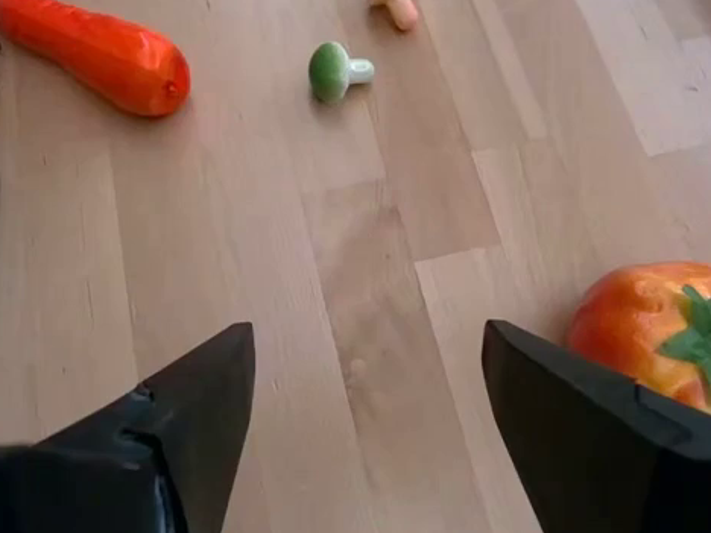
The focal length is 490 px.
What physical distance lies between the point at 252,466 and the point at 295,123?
0.175 m

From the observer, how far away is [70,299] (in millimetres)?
227

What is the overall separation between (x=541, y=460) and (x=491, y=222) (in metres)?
0.186

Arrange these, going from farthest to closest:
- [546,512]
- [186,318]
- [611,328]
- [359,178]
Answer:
[359,178], [186,318], [611,328], [546,512]

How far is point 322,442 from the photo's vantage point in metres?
0.218

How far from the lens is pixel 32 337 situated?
22.0 cm

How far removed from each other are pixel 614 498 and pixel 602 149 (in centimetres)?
25.0

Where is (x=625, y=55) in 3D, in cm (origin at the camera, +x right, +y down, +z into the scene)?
(15.6, -12.3, 29.8)

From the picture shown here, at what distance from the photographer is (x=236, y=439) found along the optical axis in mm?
87

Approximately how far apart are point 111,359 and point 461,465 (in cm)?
16.7

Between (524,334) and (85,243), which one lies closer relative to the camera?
(524,334)

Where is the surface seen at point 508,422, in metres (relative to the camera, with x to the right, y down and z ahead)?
(0.029, 0.030, 0.095)

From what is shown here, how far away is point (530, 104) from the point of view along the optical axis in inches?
11.09

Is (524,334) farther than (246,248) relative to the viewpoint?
No

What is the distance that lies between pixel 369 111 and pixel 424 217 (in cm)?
6.8

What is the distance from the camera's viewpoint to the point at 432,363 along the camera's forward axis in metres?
0.233

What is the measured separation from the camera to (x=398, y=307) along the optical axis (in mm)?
240

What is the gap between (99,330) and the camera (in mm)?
224

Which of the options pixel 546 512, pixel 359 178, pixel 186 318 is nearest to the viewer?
pixel 546 512

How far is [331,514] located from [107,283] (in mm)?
151

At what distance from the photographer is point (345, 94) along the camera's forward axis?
273 millimetres

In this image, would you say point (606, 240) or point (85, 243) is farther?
point (606, 240)

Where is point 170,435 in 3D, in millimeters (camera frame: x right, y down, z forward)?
(-23, 21, 59)
